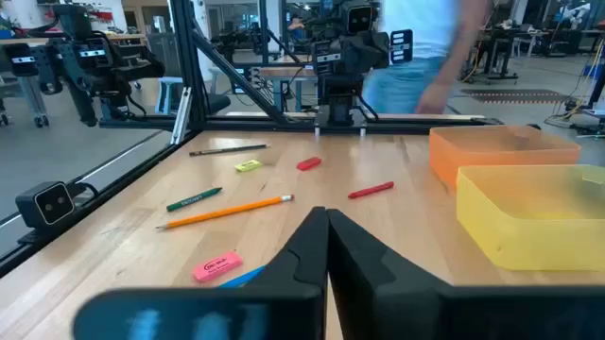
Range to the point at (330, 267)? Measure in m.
It's about 0.087 m away.
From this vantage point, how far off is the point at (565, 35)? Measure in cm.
The point at (565, 35) sits about 425.5 cm away.
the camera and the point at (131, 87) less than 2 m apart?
yes
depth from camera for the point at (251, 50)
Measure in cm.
I'd say 237.3 cm.
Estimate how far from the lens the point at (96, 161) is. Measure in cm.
258.4 cm from the camera.
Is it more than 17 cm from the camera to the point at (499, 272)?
yes
